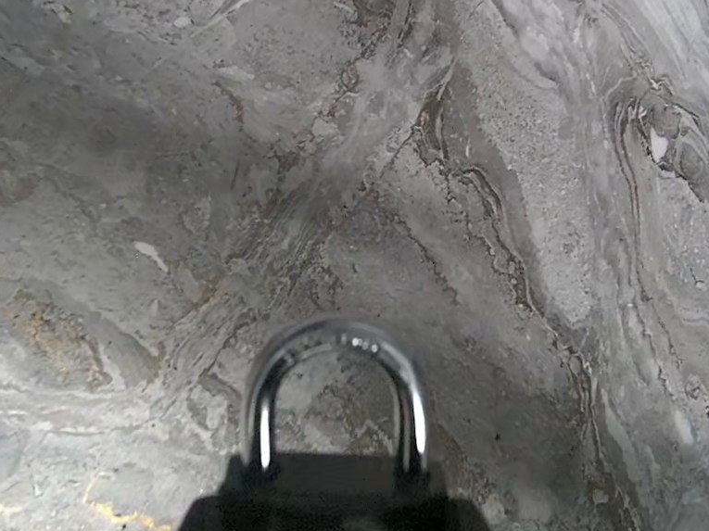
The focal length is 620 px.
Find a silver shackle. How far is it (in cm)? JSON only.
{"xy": [265, 385], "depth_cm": 8.8}
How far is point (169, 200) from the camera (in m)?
0.222
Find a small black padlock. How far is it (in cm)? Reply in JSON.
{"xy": [333, 521], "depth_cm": 8.2}
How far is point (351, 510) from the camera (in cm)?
8.2
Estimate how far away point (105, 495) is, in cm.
21.0
